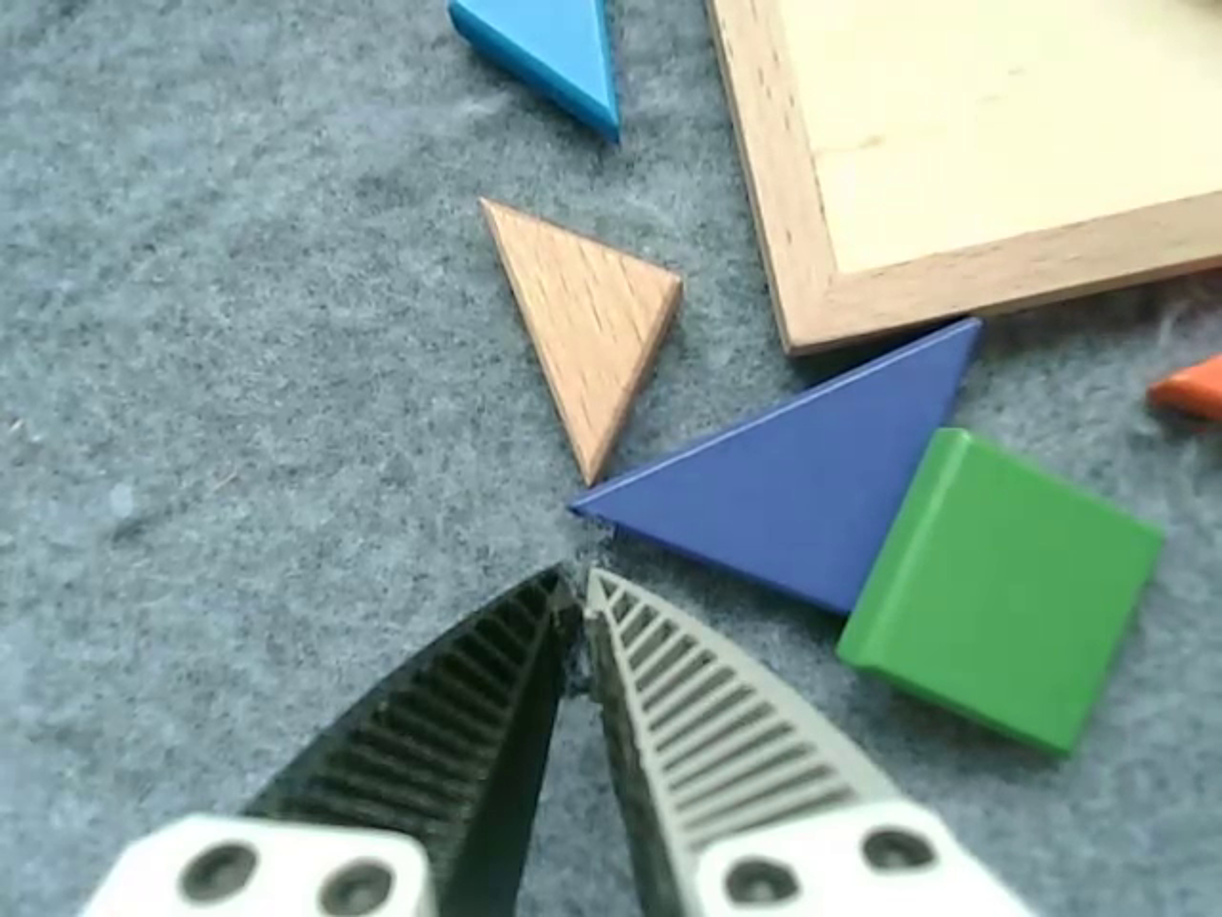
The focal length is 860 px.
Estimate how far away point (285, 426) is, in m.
0.143
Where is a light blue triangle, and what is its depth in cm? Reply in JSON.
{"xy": [545, 46], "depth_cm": 13.6}
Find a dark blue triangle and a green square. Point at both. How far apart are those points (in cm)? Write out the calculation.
Dark blue triangle: at (802, 488), depth: about 12.6 cm
Green square: at (997, 583), depth: about 11.8 cm
Offset across the image: about 2.8 cm
Depth offset = 12.6 - 11.8 = 0.8 cm
Distance = sqrt(offset across the image^2 + depth offset^2) = sqrt(2.8^2 + 0.8^2) = 2.9 cm
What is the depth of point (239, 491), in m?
0.143
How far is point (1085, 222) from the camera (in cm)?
12.5
